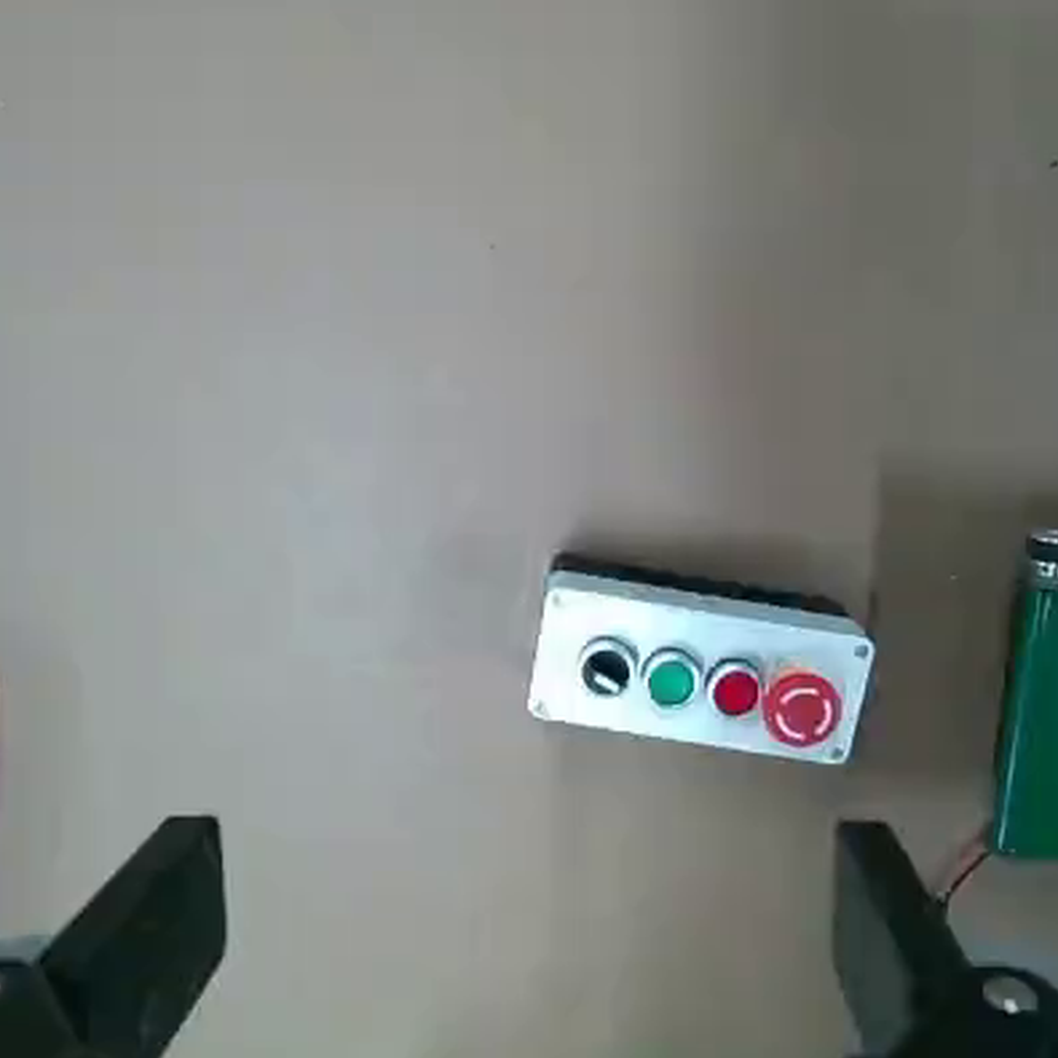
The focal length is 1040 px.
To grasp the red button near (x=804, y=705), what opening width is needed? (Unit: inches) 1.5 inches.
